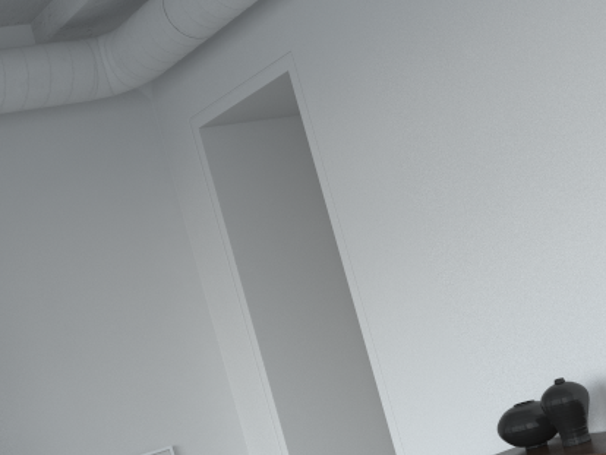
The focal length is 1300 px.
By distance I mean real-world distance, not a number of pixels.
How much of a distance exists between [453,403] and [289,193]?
1947 mm

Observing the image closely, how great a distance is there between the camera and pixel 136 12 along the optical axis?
20.6ft

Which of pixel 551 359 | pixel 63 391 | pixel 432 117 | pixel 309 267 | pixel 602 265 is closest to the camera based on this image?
pixel 602 265

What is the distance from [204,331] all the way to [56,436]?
102cm

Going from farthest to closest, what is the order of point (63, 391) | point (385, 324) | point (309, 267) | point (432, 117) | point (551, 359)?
point (309, 267)
point (63, 391)
point (385, 324)
point (432, 117)
point (551, 359)

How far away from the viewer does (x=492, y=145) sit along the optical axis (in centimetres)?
497

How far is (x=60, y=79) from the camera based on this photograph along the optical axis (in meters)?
6.39

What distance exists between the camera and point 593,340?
4.71m

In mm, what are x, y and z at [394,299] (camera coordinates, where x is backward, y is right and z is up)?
(-5653, 398, -314)

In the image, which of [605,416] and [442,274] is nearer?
[605,416]

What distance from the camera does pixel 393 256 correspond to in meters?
5.61

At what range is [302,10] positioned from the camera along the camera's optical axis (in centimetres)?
583

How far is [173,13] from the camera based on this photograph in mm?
5910

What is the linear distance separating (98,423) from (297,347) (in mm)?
1111

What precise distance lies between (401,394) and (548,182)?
4.61 feet

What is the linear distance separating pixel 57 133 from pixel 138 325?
3.58ft

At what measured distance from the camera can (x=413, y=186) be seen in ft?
17.7

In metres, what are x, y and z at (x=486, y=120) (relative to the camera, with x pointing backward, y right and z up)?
(-4.97, 0.69, 0.40)

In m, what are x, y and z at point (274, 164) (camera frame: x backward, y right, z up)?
(-7.00, -0.15, 0.34)

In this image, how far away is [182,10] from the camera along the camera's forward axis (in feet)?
19.2

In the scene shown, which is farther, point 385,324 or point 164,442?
point 164,442

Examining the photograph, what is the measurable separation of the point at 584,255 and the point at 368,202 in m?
1.26

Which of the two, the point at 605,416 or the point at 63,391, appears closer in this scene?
the point at 605,416
